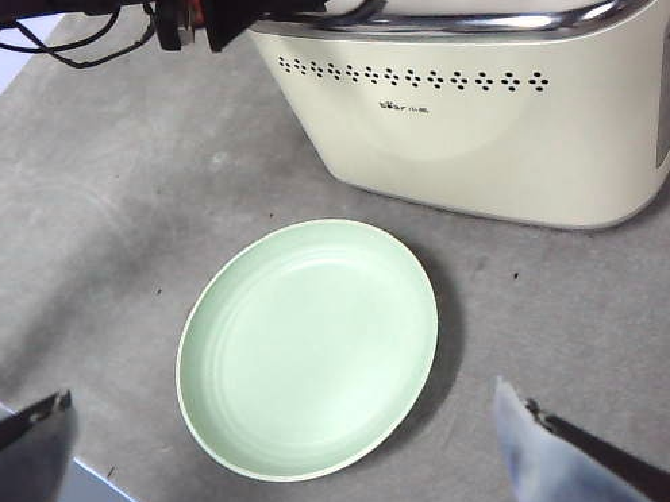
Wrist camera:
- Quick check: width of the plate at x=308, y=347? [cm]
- 19.7 cm
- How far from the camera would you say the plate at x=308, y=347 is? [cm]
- 44.1 cm
